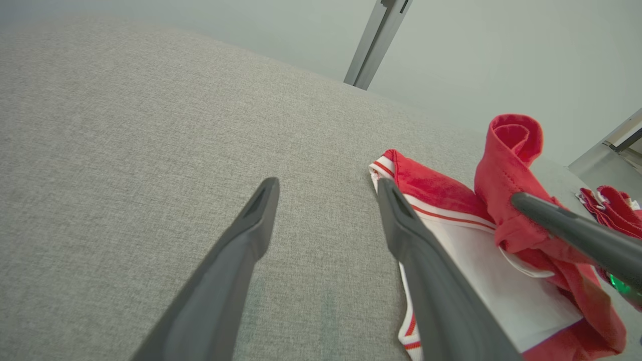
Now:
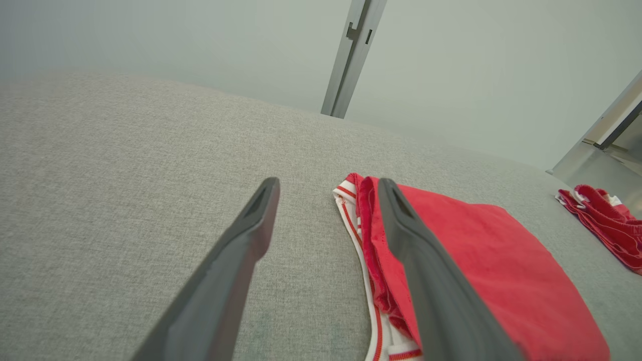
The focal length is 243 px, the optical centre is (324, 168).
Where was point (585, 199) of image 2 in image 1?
[605, 201]
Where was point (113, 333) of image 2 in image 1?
[161, 285]
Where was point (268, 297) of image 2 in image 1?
[307, 263]
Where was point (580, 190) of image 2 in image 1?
[603, 191]
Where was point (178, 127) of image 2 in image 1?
[212, 84]
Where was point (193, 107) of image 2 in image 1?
[225, 64]
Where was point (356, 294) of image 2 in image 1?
[389, 269]
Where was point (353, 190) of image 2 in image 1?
[390, 167]
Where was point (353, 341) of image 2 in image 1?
[386, 312]
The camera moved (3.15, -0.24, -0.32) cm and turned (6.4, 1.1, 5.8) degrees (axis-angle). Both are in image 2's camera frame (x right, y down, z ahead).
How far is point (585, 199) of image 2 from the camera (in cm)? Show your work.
In image 1: (605, 201)
Lens distortion: too large to triangulate
Depth ≈ 39.7 cm
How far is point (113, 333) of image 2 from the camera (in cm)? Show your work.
In image 1: (161, 285)
Lens distortion: too large to triangulate
Depth ≈ 12.7 cm
